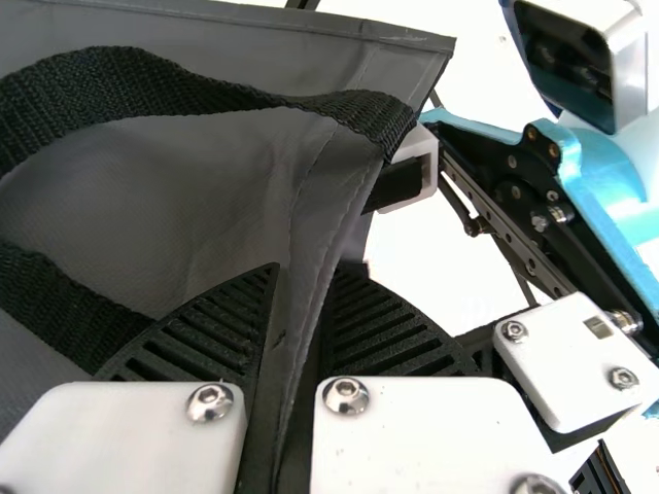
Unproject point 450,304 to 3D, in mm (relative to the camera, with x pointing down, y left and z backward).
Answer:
(73, -138, -460)

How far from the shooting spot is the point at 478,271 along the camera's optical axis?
49.5 cm

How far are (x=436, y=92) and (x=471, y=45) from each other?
0.469 ft

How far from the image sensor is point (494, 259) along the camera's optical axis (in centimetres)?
51.3

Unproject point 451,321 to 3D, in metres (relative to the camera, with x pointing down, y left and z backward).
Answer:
(0.091, -0.138, -0.454)

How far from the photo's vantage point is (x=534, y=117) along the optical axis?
0.65m

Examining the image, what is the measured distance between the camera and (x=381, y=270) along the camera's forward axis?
0.43m

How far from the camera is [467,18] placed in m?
0.60

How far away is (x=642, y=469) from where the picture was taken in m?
0.53

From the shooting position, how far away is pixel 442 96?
0.56 metres

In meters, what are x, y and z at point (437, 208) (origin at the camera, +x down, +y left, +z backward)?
(-0.040, -0.132, -0.493)

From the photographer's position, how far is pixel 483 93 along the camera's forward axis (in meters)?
0.60

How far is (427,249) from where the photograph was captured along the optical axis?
467 millimetres

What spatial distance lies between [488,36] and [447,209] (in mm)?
355
